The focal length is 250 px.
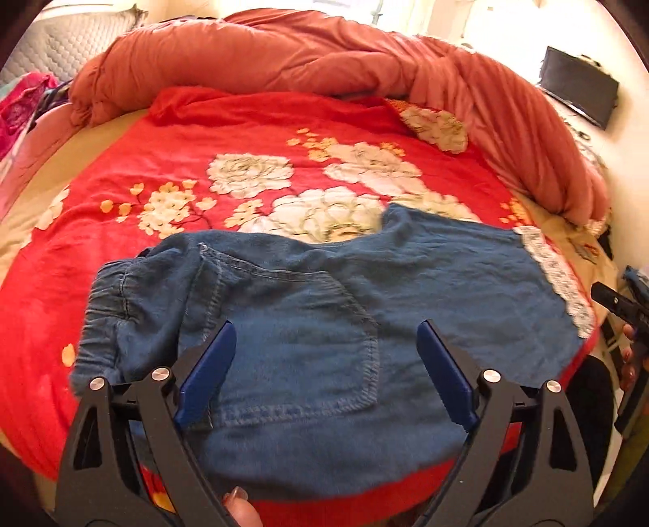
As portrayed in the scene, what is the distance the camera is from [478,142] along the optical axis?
50.3cm

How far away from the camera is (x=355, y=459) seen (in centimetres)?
9.1

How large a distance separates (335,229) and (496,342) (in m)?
0.184

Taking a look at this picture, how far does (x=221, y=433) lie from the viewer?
0.081 metres

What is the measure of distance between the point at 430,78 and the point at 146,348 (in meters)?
0.698

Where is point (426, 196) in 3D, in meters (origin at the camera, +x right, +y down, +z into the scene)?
(0.148, -0.090, 0.331)

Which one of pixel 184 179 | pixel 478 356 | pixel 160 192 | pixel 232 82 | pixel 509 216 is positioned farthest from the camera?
pixel 232 82

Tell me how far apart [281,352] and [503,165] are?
2.246 feet

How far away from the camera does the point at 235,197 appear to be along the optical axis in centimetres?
25.5

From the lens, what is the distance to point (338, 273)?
17.6 cm

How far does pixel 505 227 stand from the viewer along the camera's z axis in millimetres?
341

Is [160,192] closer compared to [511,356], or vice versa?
[511,356]

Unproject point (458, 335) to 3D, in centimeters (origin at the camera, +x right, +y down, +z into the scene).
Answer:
(10.3, 5.8, 16.4)

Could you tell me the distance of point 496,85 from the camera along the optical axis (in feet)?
1.343

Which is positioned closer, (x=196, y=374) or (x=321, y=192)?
(x=196, y=374)

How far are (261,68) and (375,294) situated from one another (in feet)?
1.752

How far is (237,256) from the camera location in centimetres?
14.5

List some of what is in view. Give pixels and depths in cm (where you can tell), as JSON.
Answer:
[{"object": "white lace hem", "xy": [555, 275]}, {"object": "back pocket", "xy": [308, 345], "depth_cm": 13.0}, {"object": "red floral bedspread", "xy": [243, 134], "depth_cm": 37.3}, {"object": "bunched salmon-pink duvet", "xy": [324, 57], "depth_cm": 43.8}]
